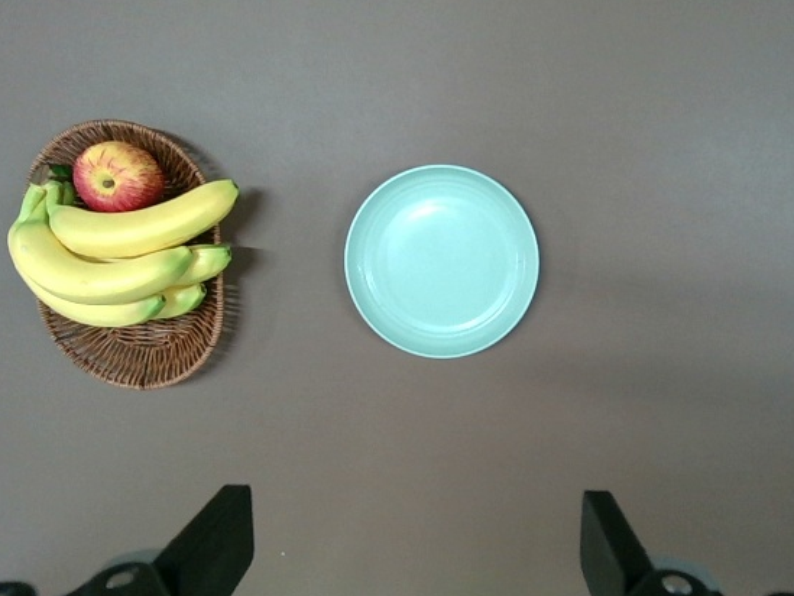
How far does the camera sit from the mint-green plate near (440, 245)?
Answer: around 58.9 cm
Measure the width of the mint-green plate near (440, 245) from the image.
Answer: around 19.8 cm
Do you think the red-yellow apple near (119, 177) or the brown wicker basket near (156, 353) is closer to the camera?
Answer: the red-yellow apple
